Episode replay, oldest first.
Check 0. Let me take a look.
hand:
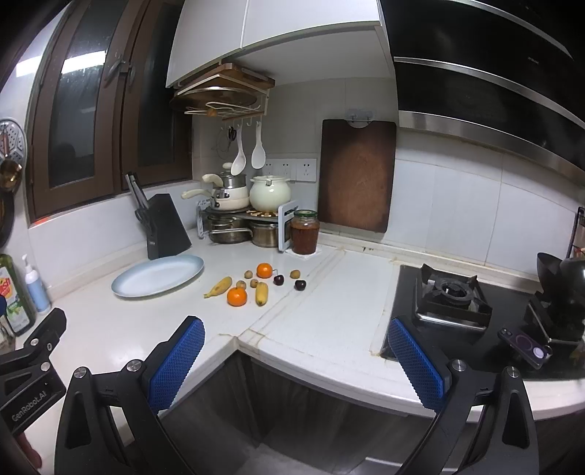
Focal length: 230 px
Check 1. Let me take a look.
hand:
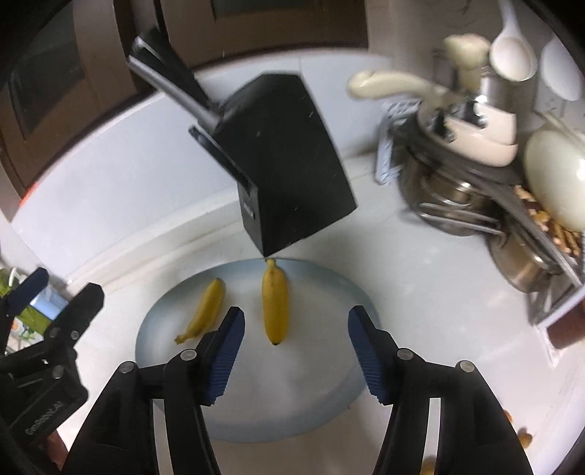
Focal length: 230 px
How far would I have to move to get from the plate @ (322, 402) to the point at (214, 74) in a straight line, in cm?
Approximately 41.1 centimetres.

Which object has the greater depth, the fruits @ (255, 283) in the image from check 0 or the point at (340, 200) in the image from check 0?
The point at (340, 200) in the image from check 0.

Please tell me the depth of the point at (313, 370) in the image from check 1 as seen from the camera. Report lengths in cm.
Approximately 22.1 centimetres.

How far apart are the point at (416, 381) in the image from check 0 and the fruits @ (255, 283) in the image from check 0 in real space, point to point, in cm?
Approximately 53.3 centimetres.

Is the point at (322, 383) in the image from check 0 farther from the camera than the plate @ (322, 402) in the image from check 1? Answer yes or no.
Yes.

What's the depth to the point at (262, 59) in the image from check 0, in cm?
Approximately 50.0 centimetres.

